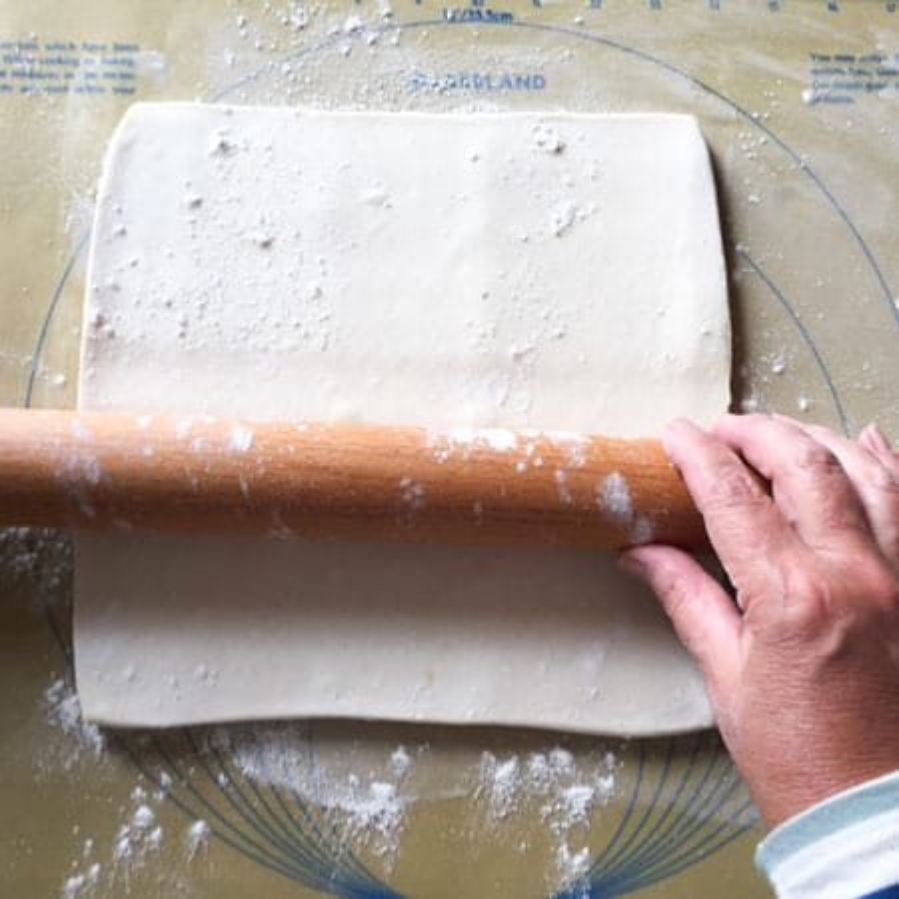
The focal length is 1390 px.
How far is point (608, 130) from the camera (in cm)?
54.8
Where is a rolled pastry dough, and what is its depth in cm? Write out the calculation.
Pixel: (398, 344)
Opposite edges: (278, 716), (500, 116)
Apparent size = sqrt((500 - 278)^2 + (716 - 116)^2) = 640 px
Real size ≈ 24.0 cm
Depth = focal length * real size / apparent size = 1390 * 24.0 / 640 = 52.1 cm
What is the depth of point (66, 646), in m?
0.522
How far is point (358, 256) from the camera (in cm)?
52.7
